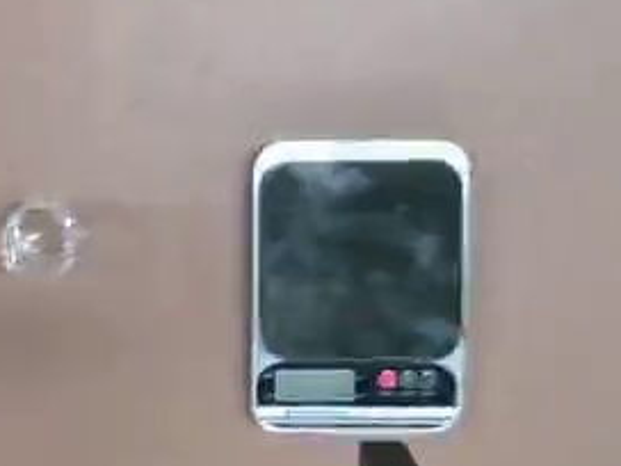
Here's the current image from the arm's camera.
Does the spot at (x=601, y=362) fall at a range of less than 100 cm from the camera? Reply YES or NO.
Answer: YES
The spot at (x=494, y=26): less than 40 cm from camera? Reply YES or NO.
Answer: NO
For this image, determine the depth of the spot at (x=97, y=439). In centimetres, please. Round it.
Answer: 64 cm
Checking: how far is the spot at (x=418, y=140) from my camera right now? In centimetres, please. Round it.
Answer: 64 cm
